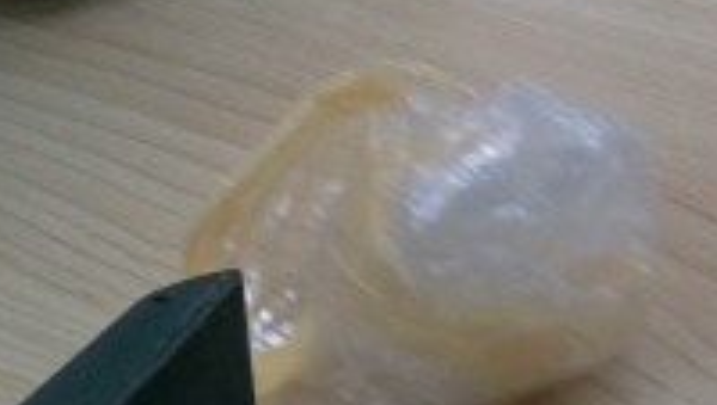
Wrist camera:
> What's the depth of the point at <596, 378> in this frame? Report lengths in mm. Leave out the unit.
145
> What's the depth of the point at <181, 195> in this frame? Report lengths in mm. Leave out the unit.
204
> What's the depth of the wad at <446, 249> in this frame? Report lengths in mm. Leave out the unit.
121
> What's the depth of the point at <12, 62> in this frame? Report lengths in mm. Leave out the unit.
261
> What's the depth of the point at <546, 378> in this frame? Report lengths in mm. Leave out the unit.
135
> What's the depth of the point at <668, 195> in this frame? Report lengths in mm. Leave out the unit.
172
